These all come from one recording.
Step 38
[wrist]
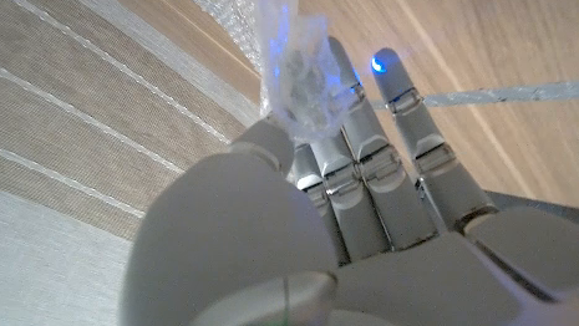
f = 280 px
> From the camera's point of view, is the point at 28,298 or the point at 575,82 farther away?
point at 28,298
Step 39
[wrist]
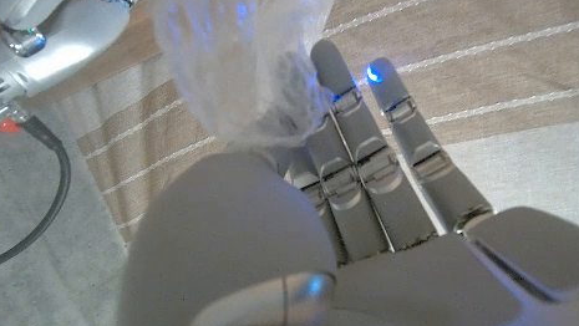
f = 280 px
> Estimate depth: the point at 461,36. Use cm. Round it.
53
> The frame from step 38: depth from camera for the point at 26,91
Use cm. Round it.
54
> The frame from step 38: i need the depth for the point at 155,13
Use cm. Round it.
53
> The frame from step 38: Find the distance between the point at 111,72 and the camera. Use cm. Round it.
58
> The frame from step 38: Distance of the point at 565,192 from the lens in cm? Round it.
29
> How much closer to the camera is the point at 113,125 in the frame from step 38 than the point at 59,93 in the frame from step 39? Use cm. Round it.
27
